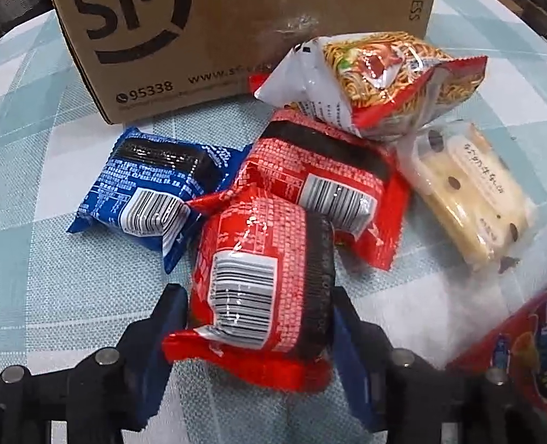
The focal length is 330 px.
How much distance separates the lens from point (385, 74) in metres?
0.127

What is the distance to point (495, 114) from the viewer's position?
0.222m

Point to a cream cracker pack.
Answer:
(470, 186)

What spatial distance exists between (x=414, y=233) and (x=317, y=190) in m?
0.065

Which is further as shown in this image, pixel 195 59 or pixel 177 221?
pixel 195 59

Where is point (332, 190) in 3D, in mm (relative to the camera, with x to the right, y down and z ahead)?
(28, -15, 154)

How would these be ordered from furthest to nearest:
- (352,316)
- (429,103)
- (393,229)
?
(393,229), (429,103), (352,316)

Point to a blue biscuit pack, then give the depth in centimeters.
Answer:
[152, 186], 15.5 centimeters

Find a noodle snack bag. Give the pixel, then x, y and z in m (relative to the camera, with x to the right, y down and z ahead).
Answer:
[378, 81], at (0.045, -0.058, 0.126)

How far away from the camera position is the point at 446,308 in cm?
15.4

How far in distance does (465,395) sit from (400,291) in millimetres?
94

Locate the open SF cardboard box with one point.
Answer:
(242,8)

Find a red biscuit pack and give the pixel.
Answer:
(258, 277)

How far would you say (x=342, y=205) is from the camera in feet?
0.504

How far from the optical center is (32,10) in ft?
3.917

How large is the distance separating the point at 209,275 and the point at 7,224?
178 millimetres

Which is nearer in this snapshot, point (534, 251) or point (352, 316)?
point (352, 316)

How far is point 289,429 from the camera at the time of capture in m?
0.132

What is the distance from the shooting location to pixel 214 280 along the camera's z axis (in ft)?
0.362

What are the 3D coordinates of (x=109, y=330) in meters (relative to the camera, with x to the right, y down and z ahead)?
(-0.084, 0.057, 0.151)

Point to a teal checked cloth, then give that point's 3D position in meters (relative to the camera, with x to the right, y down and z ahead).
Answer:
(11, 245), at (-0.174, 0.018, 0.172)

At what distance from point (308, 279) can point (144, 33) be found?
0.507 feet

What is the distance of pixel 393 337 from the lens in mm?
149
